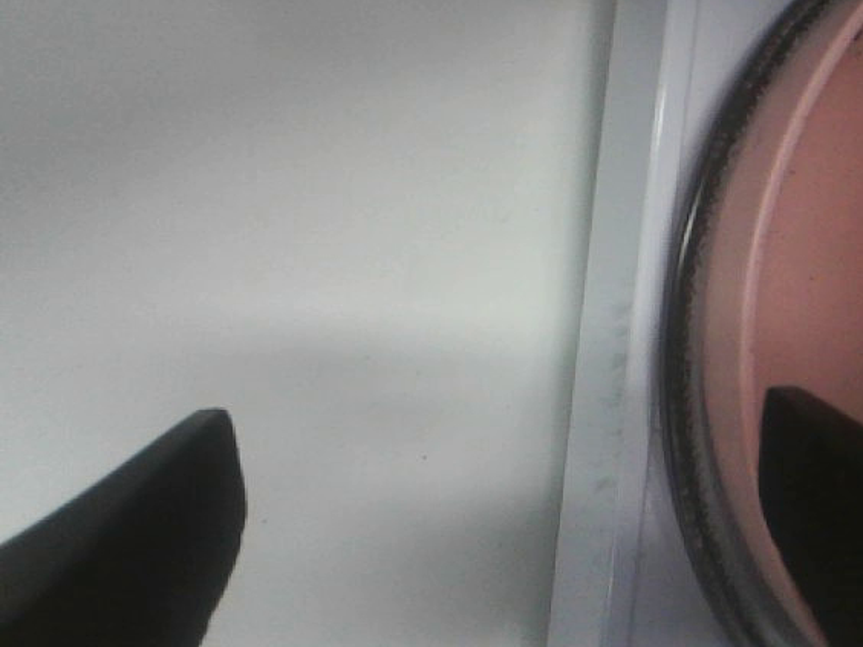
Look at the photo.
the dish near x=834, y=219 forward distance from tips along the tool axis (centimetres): 8.0
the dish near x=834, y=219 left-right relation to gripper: right
